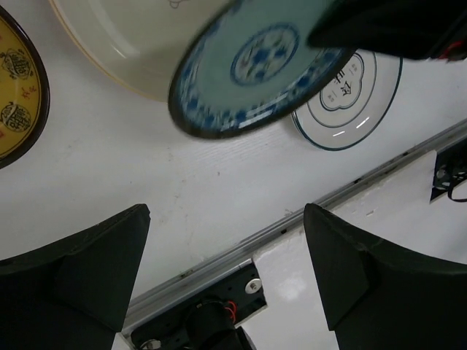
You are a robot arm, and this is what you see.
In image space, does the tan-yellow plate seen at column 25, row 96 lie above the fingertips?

Yes.

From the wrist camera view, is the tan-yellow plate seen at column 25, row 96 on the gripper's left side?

Yes.

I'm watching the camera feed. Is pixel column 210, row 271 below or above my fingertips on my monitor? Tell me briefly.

Pixel column 210, row 271 appears below the fingertips in the 2D image.

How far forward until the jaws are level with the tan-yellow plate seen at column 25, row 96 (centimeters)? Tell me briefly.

About 11.6 cm.

